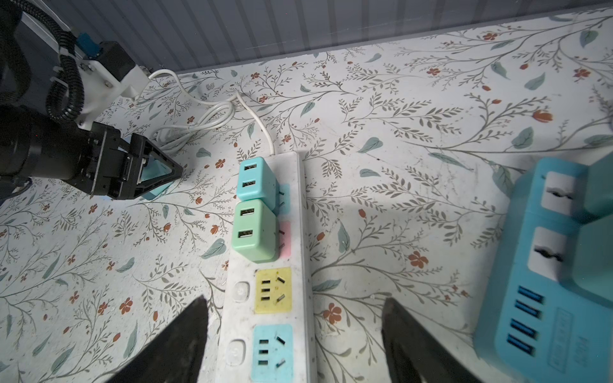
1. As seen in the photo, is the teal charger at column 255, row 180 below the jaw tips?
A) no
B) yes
A
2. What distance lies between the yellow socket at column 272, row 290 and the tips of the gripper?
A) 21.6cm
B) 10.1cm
B
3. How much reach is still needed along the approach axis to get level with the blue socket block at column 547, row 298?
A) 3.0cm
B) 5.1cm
A
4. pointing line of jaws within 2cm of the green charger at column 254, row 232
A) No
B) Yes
A
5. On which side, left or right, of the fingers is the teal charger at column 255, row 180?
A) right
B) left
B
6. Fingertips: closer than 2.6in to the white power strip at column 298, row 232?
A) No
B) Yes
A
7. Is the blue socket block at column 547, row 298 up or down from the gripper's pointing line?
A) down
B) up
A
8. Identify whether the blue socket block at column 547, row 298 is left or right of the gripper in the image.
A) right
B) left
A
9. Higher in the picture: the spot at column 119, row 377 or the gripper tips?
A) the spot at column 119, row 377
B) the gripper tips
B
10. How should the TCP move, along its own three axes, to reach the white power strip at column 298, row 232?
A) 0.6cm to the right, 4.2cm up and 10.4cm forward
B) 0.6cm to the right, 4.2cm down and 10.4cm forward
B
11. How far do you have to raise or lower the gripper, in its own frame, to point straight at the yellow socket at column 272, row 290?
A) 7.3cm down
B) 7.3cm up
A
